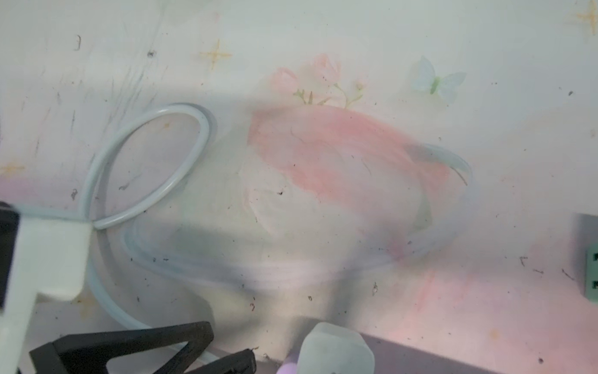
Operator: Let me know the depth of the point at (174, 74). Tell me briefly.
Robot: Maybe 0.285 m.
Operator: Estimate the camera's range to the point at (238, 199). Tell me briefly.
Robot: The camera is 0.237 m from the point at (238, 199).
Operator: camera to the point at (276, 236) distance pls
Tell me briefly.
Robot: Close to 0.223 m.
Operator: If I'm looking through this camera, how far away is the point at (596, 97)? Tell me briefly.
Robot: Maybe 0.233 m.
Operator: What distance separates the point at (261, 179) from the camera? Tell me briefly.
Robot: Estimated at 0.241 m.
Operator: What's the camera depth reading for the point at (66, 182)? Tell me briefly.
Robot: That's 0.259 m.
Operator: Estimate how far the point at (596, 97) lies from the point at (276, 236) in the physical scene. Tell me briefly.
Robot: It comes to 0.281 m.
